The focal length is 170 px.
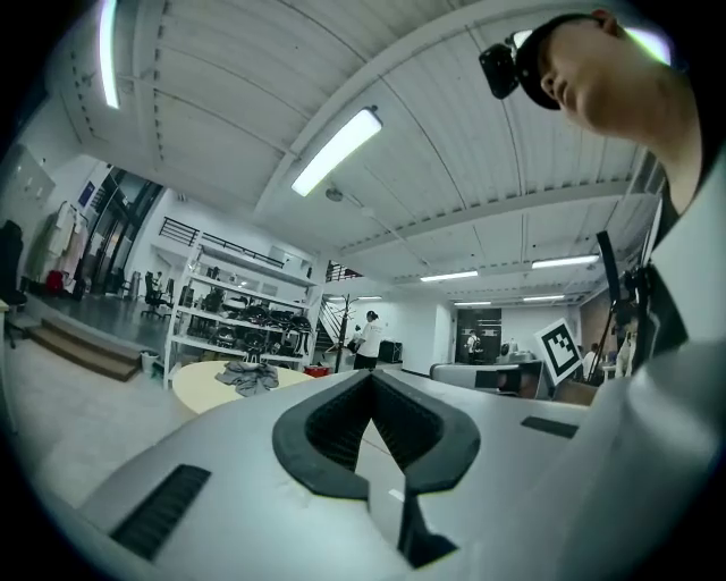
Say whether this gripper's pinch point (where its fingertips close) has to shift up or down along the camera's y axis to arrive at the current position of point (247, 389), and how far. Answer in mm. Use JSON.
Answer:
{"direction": "down", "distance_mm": 504}

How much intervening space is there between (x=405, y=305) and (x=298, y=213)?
14.375 feet

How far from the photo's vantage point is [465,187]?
64.55 inches

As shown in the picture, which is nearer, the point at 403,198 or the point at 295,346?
the point at 403,198

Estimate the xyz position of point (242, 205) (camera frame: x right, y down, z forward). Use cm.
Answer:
(-205.8, -139.2, 237.2)

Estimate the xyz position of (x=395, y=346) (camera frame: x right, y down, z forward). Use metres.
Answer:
(1.001, 1.882, 5.294)

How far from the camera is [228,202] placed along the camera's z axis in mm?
2214

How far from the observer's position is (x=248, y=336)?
2048 mm

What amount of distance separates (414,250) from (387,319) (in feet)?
10.98

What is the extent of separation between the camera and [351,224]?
110.20 inches

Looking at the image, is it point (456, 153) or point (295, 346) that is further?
point (295, 346)

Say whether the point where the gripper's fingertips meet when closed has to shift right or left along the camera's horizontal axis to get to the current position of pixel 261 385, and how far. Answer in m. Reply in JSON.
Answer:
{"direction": "left", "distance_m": 0.617}

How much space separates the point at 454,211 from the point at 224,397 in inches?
112.62

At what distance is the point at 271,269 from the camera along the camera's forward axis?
230.8 centimetres

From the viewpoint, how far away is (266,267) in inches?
87.91

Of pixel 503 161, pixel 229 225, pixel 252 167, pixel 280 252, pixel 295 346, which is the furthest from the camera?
pixel 280 252

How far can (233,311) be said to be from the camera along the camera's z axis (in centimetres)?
191.7

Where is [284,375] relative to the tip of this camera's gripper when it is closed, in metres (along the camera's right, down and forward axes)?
(-0.635, 0.629, 1.080)

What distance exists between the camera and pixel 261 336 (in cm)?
214.2

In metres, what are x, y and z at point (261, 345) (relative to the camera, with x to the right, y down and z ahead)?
(-1.400, 0.784, 2.071)

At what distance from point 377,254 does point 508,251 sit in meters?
2.63

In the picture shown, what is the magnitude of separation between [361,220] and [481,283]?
12.445 ft

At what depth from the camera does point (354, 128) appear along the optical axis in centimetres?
96.1

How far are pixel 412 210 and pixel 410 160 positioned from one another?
80.4 centimetres

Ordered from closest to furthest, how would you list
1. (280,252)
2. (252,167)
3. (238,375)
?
(238,375) < (252,167) < (280,252)

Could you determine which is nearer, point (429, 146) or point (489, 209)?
point (429, 146)

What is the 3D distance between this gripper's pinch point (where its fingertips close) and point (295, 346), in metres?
2.71
